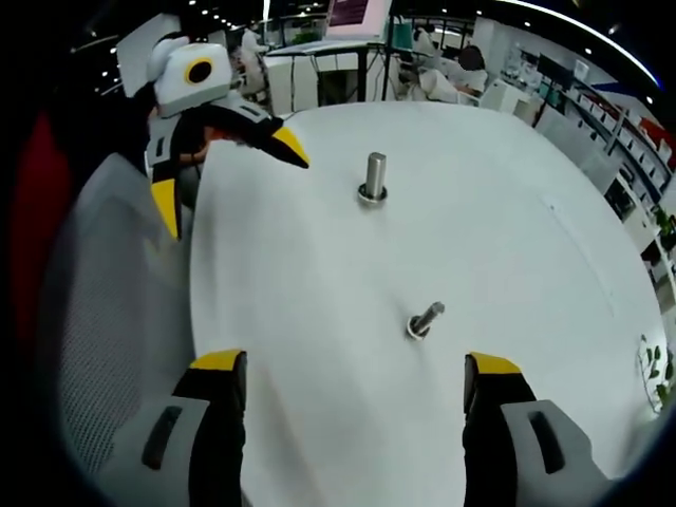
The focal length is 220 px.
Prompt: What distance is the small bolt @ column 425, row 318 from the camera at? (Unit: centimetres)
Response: 14.8 cm.

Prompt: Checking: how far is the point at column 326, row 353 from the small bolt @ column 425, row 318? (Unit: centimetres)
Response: 8.5 cm.

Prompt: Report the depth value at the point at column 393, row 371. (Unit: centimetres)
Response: 16.6 cm.

